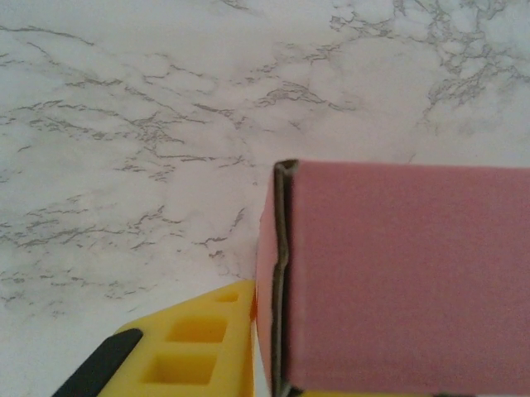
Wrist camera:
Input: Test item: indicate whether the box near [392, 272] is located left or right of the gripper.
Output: Right.
